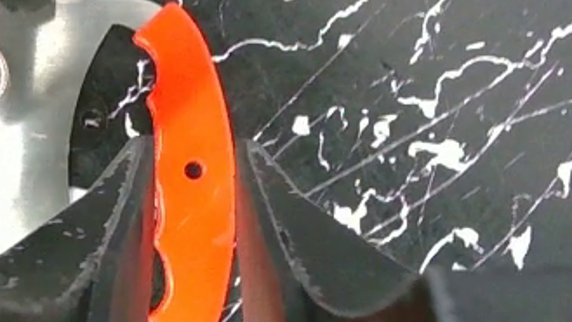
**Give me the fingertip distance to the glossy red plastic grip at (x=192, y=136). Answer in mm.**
85 millimetres

